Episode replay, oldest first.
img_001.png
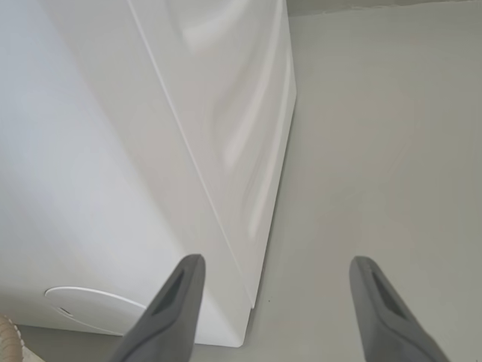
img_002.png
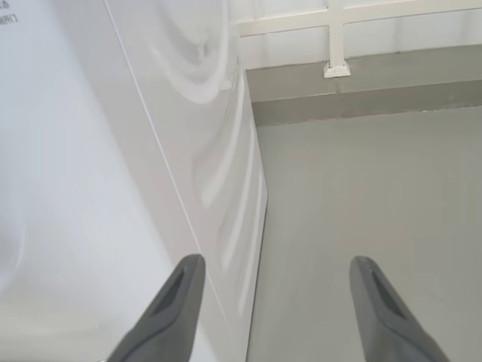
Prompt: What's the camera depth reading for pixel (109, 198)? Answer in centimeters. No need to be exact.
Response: 25

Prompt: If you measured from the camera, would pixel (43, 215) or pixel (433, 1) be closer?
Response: pixel (43, 215)

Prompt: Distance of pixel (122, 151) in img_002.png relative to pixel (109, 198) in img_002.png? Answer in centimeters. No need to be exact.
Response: 4

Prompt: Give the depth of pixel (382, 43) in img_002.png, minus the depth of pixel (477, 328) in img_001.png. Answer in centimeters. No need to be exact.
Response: 83

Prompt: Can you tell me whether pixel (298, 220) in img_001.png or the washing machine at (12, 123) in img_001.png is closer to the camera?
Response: washing machine at (12, 123) in img_001.png

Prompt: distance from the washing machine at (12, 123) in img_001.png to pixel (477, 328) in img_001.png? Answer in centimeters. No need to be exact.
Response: 39

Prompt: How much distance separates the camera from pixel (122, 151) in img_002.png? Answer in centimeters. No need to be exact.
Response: 24

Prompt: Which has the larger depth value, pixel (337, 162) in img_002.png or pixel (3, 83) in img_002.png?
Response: pixel (337, 162) in img_002.png

